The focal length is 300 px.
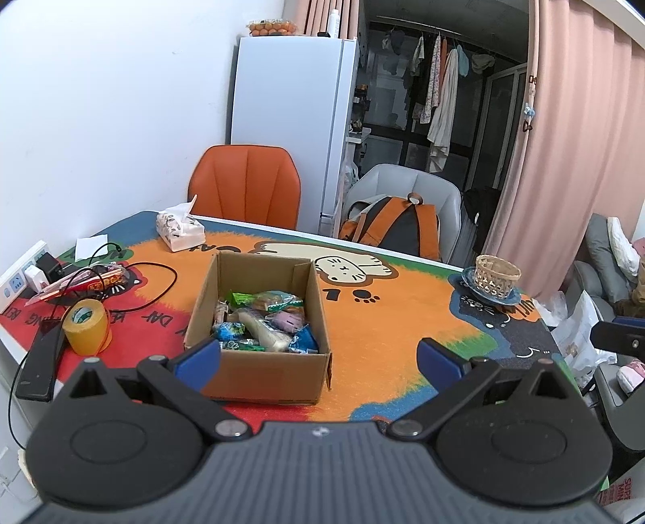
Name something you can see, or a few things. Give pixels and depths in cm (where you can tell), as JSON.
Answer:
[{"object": "tissue pack", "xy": [180, 230], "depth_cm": 61.9}, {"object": "woven basket", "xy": [497, 276], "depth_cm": 56.5}, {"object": "yellow tape roll", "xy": [85, 325], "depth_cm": 32.3}, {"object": "power strip", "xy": [20, 277]}, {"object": "blue plate", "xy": [509, 301], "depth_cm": 57.3}, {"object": "colourful cat-print table mat", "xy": [379, 322], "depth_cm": 51.2}]

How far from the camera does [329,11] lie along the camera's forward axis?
3.951 feet

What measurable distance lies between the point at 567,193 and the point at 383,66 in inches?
98.37

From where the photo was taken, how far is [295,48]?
1033 mm

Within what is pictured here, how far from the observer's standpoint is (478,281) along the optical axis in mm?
614

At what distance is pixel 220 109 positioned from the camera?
3.823 feet

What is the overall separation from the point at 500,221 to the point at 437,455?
193.7cm

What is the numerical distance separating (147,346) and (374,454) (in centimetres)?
43.2

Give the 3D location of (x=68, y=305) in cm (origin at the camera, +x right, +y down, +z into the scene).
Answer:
(-43.6, 6.3, 38.3)

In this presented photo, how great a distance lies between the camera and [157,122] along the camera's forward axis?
811 millimetres

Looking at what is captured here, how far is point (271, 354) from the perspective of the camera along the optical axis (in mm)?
287

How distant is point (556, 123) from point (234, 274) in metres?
1.968

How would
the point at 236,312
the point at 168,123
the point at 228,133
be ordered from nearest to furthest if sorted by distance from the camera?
the point at 236,312 < the point at 168,123 < the point at 228,133

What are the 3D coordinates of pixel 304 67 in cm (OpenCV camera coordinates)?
(-6.6, -86.2, 107.5)

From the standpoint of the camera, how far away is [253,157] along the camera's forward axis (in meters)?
1.218

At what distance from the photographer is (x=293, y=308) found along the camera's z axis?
432mm

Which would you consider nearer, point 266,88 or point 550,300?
point 266,88

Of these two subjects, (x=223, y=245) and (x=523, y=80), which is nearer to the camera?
(x=223, y=245)
